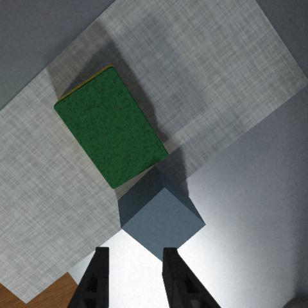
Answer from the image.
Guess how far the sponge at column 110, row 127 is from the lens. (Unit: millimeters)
330 mm
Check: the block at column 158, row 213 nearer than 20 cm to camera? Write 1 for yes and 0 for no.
0
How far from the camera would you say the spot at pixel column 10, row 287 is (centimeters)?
41.8 cm
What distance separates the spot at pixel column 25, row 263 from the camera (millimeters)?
410 mm
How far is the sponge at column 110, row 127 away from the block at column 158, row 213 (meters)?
0.103 m
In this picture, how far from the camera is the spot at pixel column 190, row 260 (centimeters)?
45.0 cm
